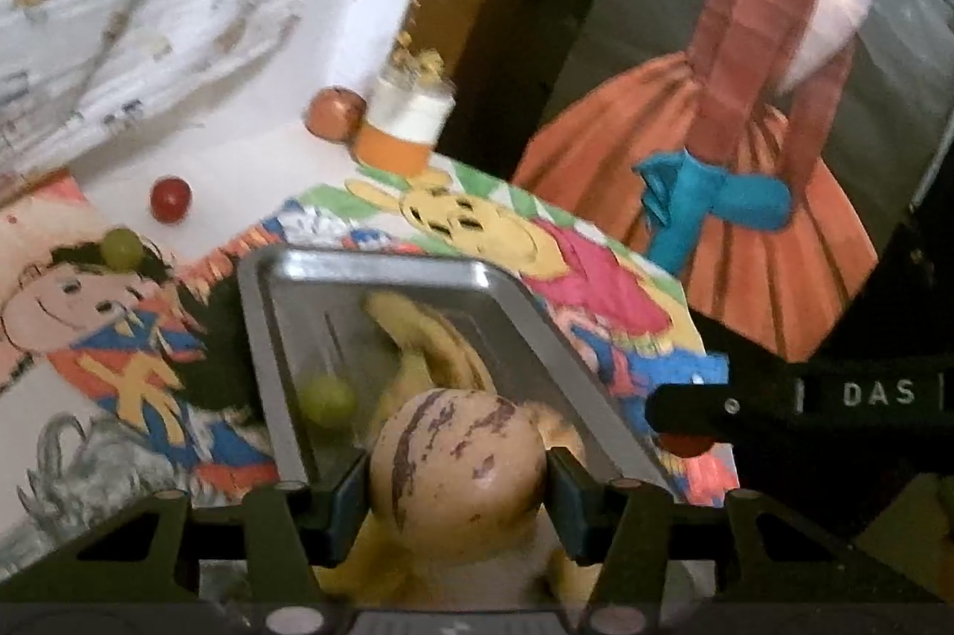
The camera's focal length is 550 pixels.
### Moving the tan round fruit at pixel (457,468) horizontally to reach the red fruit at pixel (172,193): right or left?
left

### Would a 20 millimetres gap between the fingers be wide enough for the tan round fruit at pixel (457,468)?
nope

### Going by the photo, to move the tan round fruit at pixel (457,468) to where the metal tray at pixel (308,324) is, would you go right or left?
left

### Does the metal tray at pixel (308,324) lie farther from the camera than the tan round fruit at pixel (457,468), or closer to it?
farther

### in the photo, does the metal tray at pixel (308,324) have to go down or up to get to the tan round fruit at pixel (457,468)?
down

